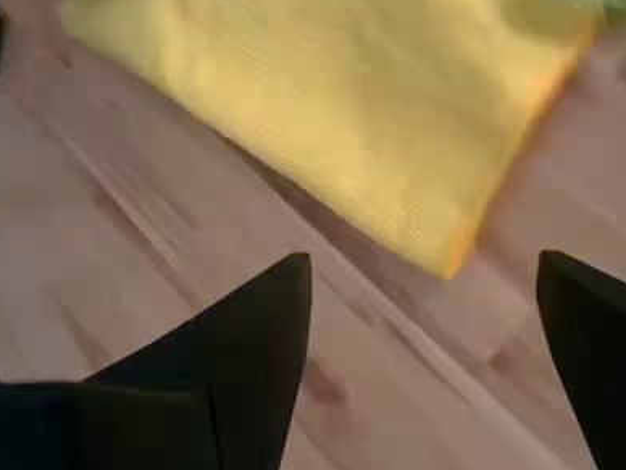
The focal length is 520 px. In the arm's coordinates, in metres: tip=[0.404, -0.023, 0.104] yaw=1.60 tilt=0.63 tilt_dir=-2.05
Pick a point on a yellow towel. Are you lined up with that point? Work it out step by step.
Yellow towel: at (347, 31)
Spot straight below the gripper: (560, 215)
Error right in the picture ≈ -0.091 m
Error up in the picture ≈ 0.076 m
Picture right, in the arm's axes = (cos(yaw), sin(yaw)) = (cos(1.60), sin(1.60)) = (-0.029, 1.000)
Picture up, in the arm's axes = (-sin(yaw), cos(yaw)) = (-1.000, -0.029)
Move = error right × picture right + error up × picture up = -0.091 × (-0.029, 1.000) + 0.076 × (-1.000, -0.029) = (-0.073, -0.093) m
New position = tip + move = (0.404, -0.023) + (-0.073, -0.093) = (0.331, -0.116) m
Distance to move = √((-0.073)² + (-0.093)²) = 0.118 m
Lined up (within 0.02 m)? 0.118 ≥ 0.02, so no
